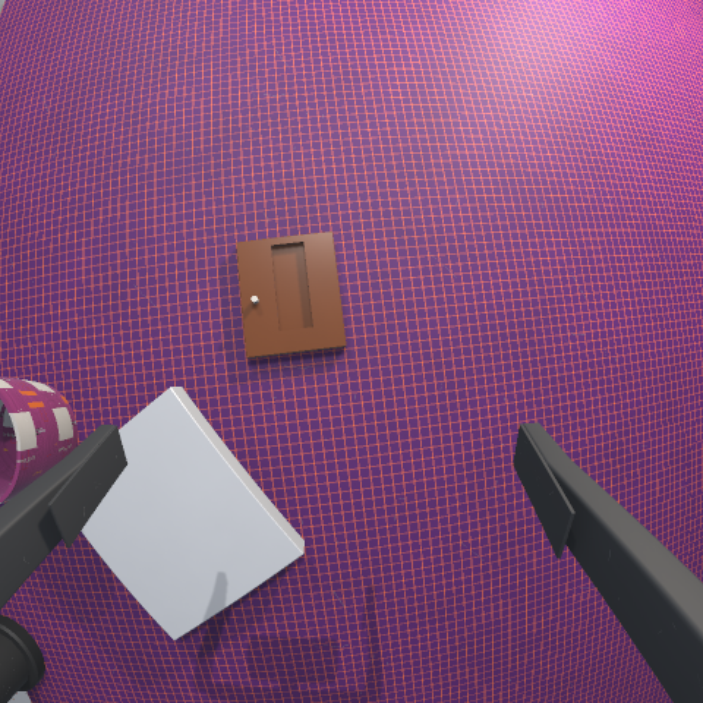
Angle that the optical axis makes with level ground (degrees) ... 84 deg
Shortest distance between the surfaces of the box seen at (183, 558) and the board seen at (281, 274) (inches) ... 2.3 inches
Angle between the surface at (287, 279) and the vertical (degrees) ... 90 deg
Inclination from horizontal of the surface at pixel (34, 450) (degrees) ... 89 deg
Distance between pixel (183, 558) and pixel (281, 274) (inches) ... 9.6 inches
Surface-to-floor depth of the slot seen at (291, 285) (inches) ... 0.2 inches
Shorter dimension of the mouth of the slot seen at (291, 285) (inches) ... 1.1 inches
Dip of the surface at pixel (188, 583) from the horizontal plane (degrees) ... 0 deg
